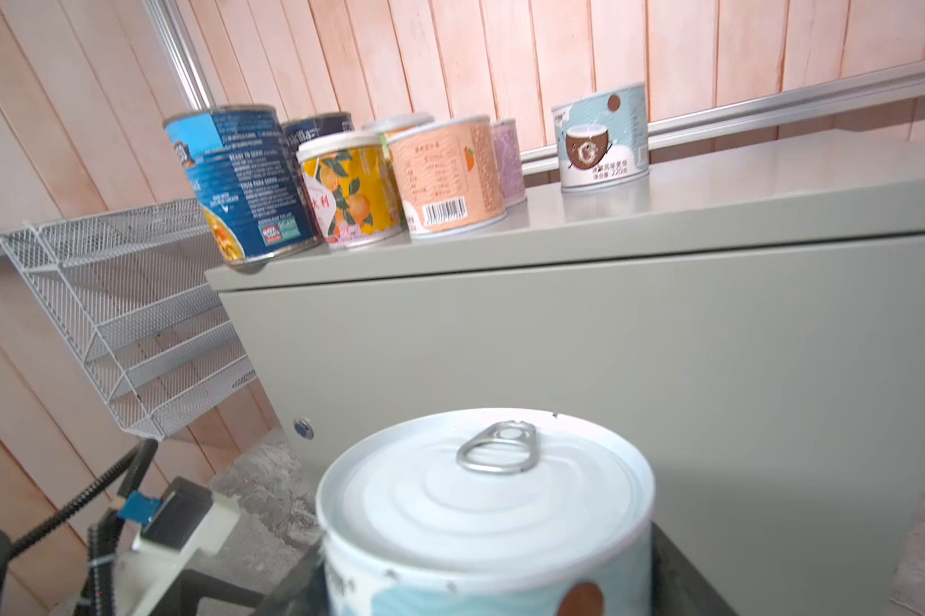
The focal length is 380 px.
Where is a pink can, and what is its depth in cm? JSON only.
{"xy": [507, 143], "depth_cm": 31.1}
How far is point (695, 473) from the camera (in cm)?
23.6
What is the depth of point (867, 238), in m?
0.16
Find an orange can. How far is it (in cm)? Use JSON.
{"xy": [443, 155], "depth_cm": 23.7}
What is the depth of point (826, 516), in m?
0.21
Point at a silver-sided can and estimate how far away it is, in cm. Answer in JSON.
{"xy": [484, 512], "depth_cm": 7.2}
